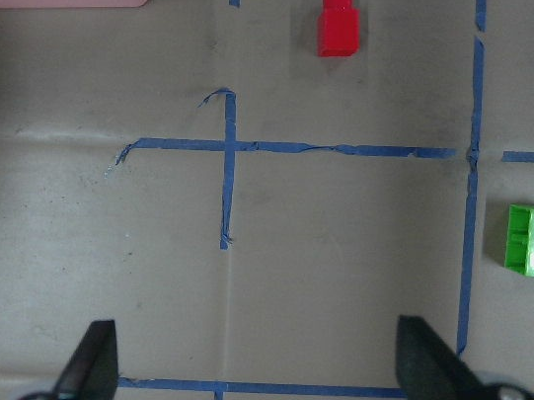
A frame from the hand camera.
Gripper to the right of the red block near (x=338, y=24)? Yes or no?
no
Versus the red block near (x=338, y=24), is the green block near (x=519, y=246) further right or further left in the image?
right
To reach the red block near (x=338, y=24) in this image, which way should the green block near (x=519, y=246) go vertically?
up
